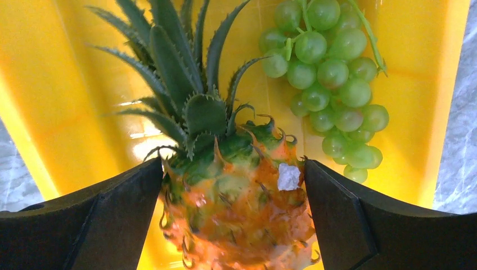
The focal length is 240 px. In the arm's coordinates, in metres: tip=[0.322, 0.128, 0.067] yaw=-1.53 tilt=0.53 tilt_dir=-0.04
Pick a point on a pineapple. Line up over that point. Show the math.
Pineapple: pixel (237, 222)
Spot straight below the gripper: (233, 164)
Gap right in the picture ≈ 0.003 m
Gap up in the picture ≈ -0.012 m
Picture right, in the arm's axes = (cos(yaw), sin(yaw)) = (cos(-1.53), sin(-1.53)) = (0.041, -0.999)
Picture up, in the arm's axes = (-sin(yaw), cos(yaw)) = (0.999, 0.041)
Move = gap right × picture right + gap up × picture up = 0.003 × (0.041, -0.999) + (-0.012) × (0.999, 0.041) = (-0.012, -0.003) m
Target = tip + move = (0.322, 0.128) + (-0.012, -0.003) = (0.310, 0.125) m
Length of the move = √((-0.012)² + (-0.003)²) = 0.012 m
Lined up already (within 0.02 m)? 0.012 < 0.02, so yes
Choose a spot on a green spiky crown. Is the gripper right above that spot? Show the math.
Green spiky crown: pixel (189, 112)
Spot straight below the gripper: (233, 164)
Gap right in the picture ≈ -0.020 m
Gap up in the picture ≈ 0.038 m
Picture right, in the arm's axes = (cos(yaw), sin(yaw)) = (cos(-1.53), sin(-1.53)) = (0.041, -0.999)
Picture up, in the arm's axes = (-sin(yaw), cos(yaw)) = (0.999, 0.041)
Move = gap right × picture right + gap up × picture up = -0.020 × (0.041, -0.999) + 0.038 × (0.999, 0.041) = (0.037, 0.022) m
Target = tip + move = (0.322, 0.128) + (0.037, 0.022) = (0.359, 0.150) m
Length of the move = √(0.037² + 0.022²) = 0.043 m
Lined up (within 0.02 m)? 0.043 ≥ 0.02, so no
